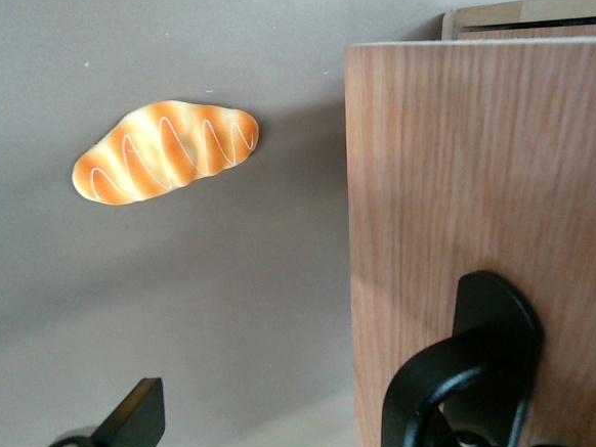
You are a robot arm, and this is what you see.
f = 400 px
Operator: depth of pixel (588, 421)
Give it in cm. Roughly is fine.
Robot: ~10 cm
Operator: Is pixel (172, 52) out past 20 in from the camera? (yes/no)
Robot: no
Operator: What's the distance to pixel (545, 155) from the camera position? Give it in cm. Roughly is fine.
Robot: ~10 cm
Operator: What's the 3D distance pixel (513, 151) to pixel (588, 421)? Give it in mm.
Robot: ~74 mm
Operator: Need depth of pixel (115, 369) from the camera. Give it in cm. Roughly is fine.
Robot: ~37 cm
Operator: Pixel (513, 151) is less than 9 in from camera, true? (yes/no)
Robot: yes
